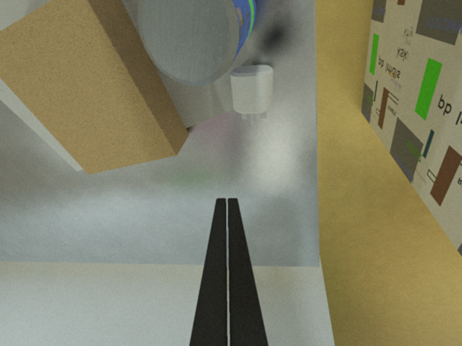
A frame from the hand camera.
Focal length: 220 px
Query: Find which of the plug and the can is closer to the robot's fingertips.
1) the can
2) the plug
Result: 1
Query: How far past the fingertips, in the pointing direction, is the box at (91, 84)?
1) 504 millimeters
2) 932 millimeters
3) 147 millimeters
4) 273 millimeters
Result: 3
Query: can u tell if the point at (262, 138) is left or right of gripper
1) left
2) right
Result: 2
